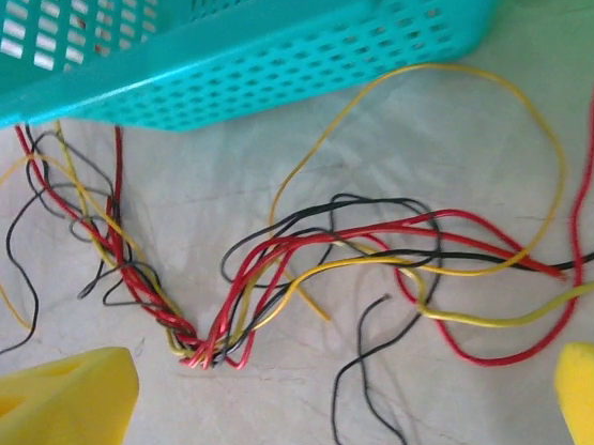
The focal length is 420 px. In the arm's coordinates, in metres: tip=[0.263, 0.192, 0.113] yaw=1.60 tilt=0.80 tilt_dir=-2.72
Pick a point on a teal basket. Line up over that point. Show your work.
Teal basket: pixel (179, 41)
Going straight down, the gripper lands at: (427, 344)
Error right in the image ~ -0.051 m
Error up in the image ~ 0.095 m
Image right, in the arm's axes = (cos(yaw), sin(yaw)) = (cos(1.60), sin(1.60)) = (-0.029, 1.000)
Image up, in the arm's axes = (-sin(yaw), cos(yaw)) = (-1.000, -0.029)
Move = error right * image right + error up * image up = -0.051 * (-0.029, 1.000) + 0.095 * (-1.000, -0.029) = (-0.094, -0.054) m
Goal = tip + move = (0.263, 0.192) + (-0.094, -0.054) = (0.169, 0.138) m
Length of the move = sqrt((-0.094)**2 + (-0.054)**2) = 0.108 m
Already lined up (within 0.02 m)? 0.108 >= 0.02, so no
